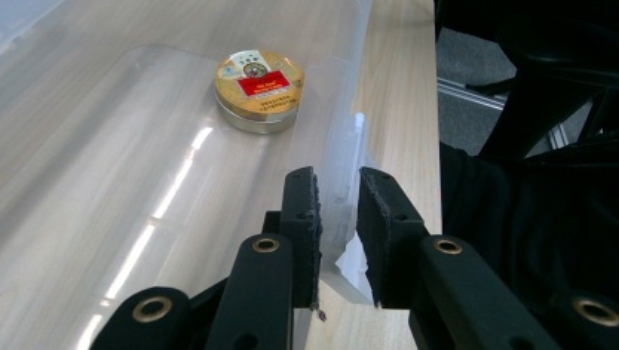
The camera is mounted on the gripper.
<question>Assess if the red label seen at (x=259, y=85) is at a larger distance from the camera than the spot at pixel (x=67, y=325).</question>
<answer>yes</answer>
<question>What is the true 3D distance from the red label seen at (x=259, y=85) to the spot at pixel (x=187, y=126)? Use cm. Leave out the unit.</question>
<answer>6.2</answer>
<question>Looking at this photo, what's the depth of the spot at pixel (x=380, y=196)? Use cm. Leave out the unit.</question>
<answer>8.5</answer>
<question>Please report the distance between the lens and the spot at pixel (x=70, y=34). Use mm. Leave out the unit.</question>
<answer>272</answer>
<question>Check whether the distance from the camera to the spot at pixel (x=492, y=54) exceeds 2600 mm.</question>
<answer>no</answer>
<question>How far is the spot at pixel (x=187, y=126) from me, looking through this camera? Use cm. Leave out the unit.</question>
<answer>24.1</answer>
